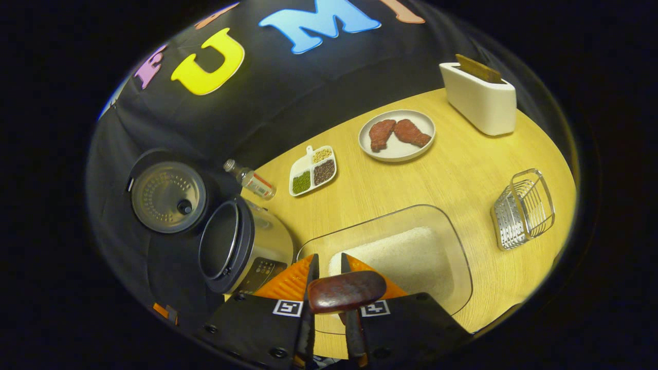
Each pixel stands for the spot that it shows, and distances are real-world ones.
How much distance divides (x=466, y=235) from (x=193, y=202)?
585 millimetres

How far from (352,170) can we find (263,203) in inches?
13.29

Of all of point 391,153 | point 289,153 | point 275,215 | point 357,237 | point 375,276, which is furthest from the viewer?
point 289,153

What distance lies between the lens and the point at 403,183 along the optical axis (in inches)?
12.37

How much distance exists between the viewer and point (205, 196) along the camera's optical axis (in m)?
0.319

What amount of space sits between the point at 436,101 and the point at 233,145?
2.665 ft

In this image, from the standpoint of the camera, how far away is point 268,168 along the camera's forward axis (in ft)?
2.193

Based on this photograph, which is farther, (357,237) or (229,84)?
(229,84)

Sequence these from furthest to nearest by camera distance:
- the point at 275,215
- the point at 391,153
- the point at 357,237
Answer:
the point at 275,215
the point at 391,153
the point at 357,237

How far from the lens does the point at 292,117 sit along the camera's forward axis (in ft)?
1.812

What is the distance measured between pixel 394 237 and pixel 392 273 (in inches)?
2.79

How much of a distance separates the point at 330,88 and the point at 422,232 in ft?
1.834

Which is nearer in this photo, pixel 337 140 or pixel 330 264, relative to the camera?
pixel 330 264

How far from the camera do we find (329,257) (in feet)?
0.952

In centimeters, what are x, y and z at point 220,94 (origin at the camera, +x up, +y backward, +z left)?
(40.5, -41.7, 41.4)

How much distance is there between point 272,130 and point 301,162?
0.723 ft

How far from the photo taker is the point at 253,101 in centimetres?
47.6

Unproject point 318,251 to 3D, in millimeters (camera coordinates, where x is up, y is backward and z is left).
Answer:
(-144, -314, 23)

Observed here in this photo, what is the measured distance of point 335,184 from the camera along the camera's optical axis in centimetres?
41.1

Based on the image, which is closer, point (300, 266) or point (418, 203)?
point (300, 266)

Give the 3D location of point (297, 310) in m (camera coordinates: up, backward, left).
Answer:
(-0.066, -0.058, 0.016)

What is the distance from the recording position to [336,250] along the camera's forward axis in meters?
0.295

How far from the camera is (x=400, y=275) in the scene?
0.654 feet
